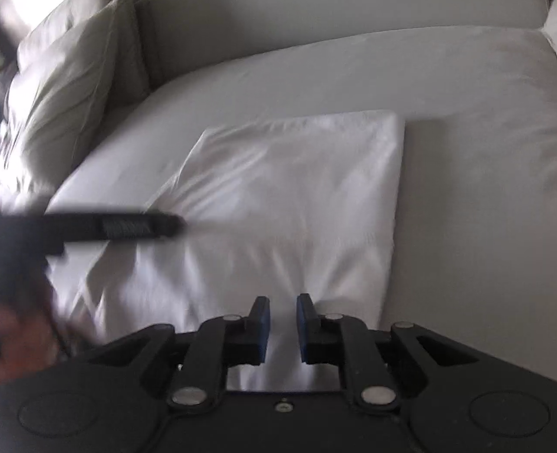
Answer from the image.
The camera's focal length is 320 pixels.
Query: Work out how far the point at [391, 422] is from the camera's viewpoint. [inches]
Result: about 1.9 inches
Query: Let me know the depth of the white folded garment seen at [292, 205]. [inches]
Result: about 8.6 inches
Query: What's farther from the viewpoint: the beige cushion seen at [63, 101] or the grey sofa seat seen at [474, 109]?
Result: the beige cushion
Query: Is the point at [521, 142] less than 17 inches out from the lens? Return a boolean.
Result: true
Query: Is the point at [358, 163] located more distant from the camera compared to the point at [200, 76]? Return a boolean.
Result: false
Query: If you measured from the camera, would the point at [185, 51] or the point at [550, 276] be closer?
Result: the point at [550, 276]
